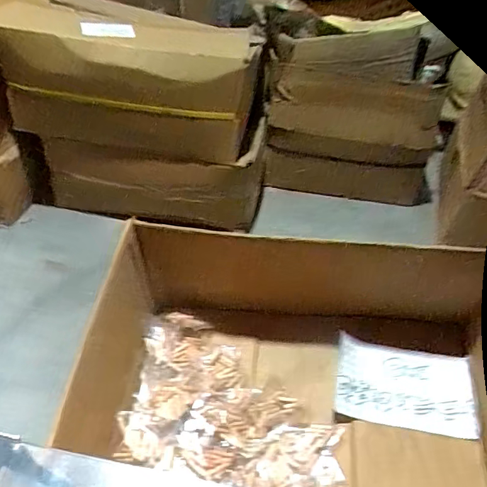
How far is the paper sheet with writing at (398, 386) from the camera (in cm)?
70.7
